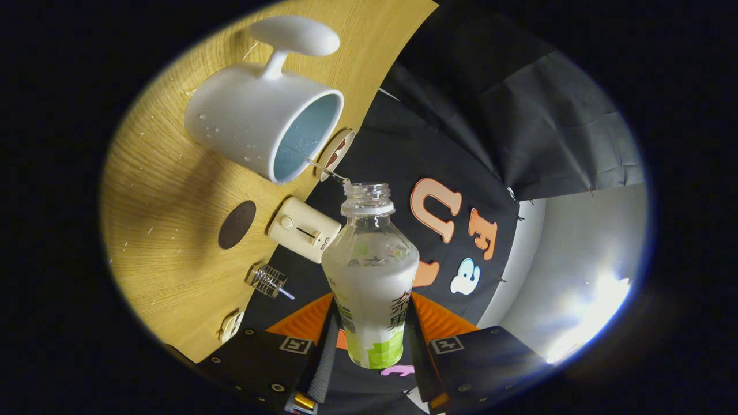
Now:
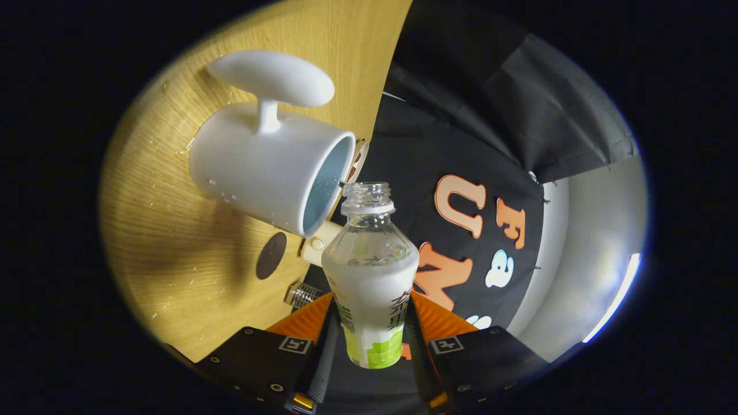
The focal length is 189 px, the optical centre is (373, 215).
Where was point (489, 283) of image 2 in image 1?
[454, 289]
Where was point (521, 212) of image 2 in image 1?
[493, 225]
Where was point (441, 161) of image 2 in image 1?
[423, 163]
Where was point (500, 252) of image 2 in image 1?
[468, 260]
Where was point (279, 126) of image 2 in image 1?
[281, 76]
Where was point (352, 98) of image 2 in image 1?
[349, 84]
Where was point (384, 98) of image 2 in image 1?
[379, 95]
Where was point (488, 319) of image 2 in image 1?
hidden
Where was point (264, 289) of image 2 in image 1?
[224, 261]
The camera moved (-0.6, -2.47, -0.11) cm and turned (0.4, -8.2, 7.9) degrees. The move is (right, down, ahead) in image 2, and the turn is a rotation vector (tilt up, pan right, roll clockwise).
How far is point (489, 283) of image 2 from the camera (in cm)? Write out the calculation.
Same point in image 1: (454, 289)
Lens distortion: too large to triangulate
Depth by eye ≈ 77.5 cm
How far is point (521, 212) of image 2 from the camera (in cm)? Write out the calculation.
Same point in image 1: (493, 225)
Lens distortion: too large to triangulate
Depth by eye ≈ 95.2 cm
